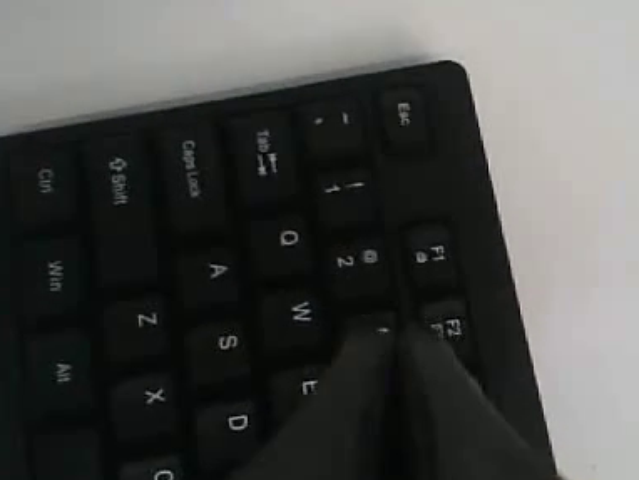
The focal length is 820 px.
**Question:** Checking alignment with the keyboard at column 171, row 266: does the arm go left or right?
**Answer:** left

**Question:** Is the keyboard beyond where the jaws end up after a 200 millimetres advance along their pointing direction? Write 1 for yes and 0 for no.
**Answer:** 0

